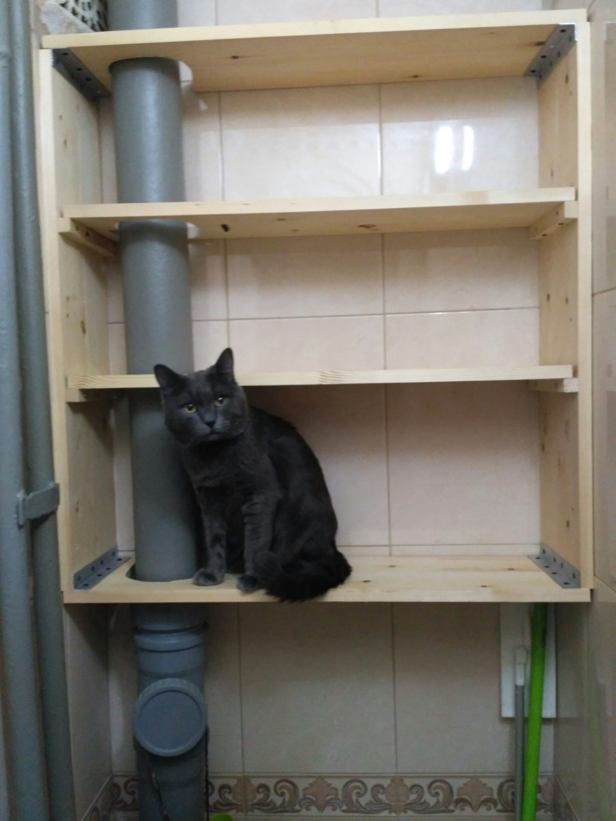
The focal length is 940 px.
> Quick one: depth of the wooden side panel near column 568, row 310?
141cm.
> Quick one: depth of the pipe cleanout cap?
146cm.
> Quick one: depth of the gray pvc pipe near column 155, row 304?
146cm.
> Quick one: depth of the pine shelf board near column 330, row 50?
141cm.
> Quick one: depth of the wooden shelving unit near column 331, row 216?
141cm.
